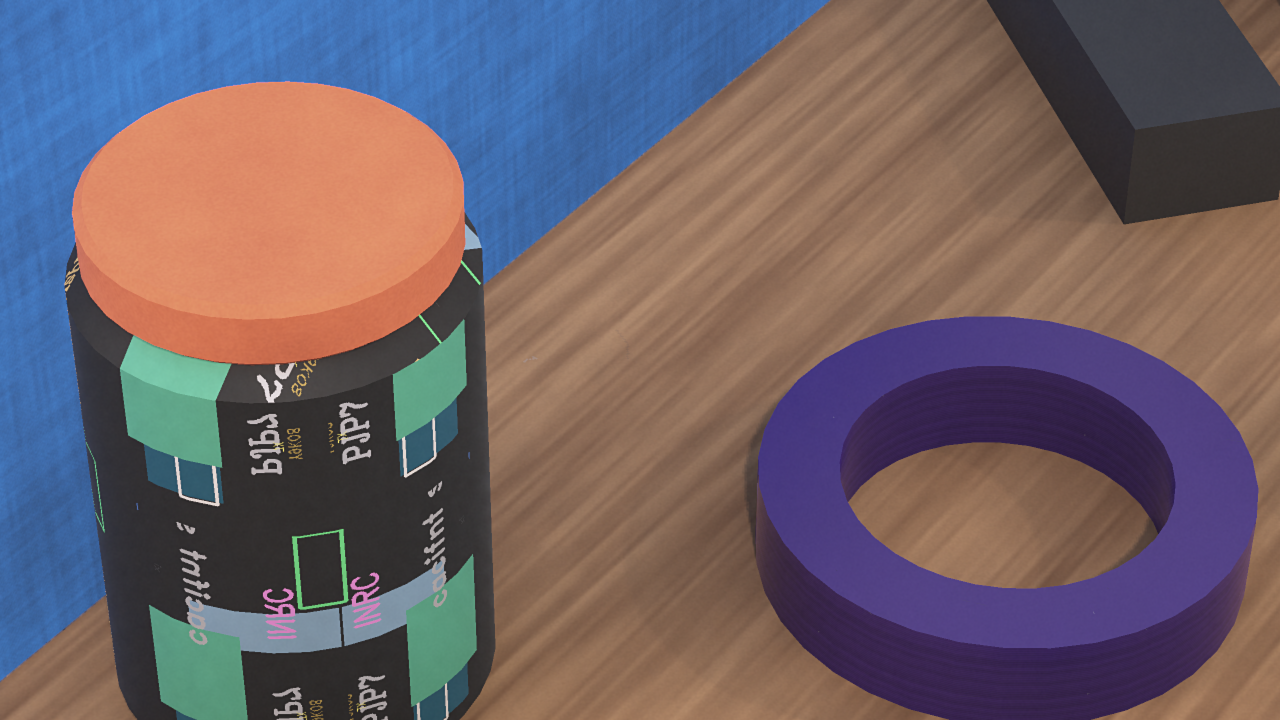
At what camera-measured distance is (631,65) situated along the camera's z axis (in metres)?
1.246

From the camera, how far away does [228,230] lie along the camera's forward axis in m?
0.655

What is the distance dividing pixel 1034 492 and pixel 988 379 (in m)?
0.029

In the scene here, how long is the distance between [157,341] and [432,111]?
1.653 ft

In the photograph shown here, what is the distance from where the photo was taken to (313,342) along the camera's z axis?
643 millimetres

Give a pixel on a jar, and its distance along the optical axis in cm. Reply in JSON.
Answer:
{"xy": [286, 409], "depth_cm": 64.8}

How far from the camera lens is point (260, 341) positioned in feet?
2.103

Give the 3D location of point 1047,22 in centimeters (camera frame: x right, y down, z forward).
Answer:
(11.0, -9.1, 90.8)

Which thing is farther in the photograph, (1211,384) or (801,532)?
(1211,384)

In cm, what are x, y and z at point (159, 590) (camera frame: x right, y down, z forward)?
(-9.8, 4.7, 68.9)

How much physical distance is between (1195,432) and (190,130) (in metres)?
0.246

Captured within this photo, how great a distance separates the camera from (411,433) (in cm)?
66.6

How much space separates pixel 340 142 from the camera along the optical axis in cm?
67.8

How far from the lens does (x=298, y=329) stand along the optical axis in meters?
0.640

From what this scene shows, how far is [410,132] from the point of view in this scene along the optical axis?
26.79 inches

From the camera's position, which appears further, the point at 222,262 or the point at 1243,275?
the point at 1243,275

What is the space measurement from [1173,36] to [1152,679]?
0.713ft
